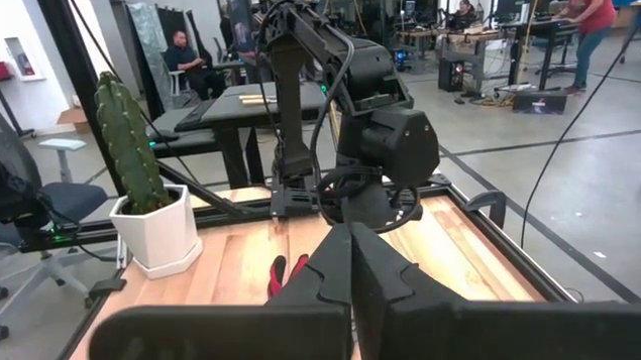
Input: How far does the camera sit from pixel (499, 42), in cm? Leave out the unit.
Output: 490
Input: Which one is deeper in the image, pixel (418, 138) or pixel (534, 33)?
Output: pixel (534, 33)
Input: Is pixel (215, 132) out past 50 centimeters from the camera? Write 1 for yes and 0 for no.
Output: 1
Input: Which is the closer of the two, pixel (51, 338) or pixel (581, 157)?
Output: pixel (51, 338)
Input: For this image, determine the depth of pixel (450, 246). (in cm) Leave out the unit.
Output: 62
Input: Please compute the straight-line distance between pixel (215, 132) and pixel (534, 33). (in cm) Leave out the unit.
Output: 433
